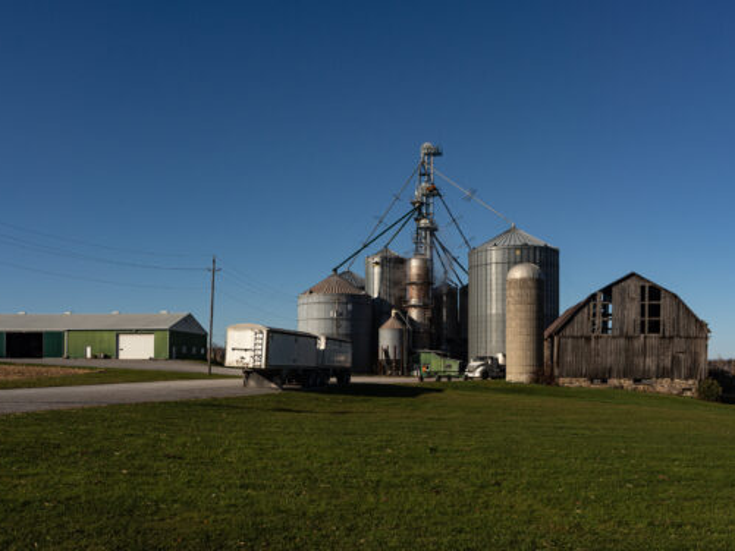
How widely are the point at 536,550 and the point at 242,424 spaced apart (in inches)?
516

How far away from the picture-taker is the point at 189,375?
53788mm

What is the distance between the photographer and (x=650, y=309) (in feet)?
196

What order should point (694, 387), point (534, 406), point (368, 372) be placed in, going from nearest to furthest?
point (534, 406) → point (694, 387) → point (368, 372)

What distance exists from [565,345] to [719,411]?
19685mm

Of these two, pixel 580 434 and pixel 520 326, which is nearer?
pixel 580 434

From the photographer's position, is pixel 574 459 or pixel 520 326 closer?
pixel 574 459

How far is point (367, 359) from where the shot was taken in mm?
79292

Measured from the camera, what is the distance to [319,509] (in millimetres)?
10535

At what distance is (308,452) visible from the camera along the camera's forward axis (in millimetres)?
15488

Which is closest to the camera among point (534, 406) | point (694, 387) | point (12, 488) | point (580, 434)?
point (12, 488)

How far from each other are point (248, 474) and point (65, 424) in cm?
756

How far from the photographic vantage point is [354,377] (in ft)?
228

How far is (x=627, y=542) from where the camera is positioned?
9.44 metres

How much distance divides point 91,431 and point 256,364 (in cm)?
2062

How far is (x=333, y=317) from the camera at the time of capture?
77.4 m

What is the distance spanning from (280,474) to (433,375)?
1970 inches

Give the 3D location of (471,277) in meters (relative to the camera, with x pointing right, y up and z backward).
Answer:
(11.10, -0.25, -75.54)

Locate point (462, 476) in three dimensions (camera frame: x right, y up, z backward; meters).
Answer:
(1.80, -3.83, -13.40)

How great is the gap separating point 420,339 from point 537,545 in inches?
2728

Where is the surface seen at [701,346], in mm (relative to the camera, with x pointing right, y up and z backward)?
(27256, -5817, -58321)

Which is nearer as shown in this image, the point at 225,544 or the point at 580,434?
the point at 225,544

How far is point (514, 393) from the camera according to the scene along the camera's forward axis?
49.5 meters
